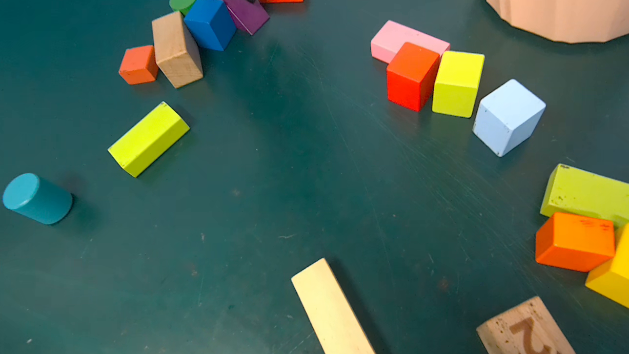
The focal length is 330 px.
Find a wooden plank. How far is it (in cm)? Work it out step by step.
Pixel: (349, 352)
Edges: (318, 339), (356, 320)
Span in the image = √((356 − 318)² + (339 − 320)²) = 42 px
Real span ≈ 2.5 cm
Distance = focal length × real span / span in the image = 330 × 2.5 / 42 = 19.6 cm
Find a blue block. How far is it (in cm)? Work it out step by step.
Pixel: (511, 110)
Edges: (485, 96), (529, 136)
Span in the image = √((529 − 485)² + (136 − 96)²) = 59 px
Real span ≈ 4.0 cm
Distance = focal length × real span / span in the image = 330 × 4.0 / 59 = 22.4 cm
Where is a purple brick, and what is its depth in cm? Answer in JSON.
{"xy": [248, 14], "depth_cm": 32.5}
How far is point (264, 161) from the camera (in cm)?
26.8
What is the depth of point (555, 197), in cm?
20.5
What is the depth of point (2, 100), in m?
0.352
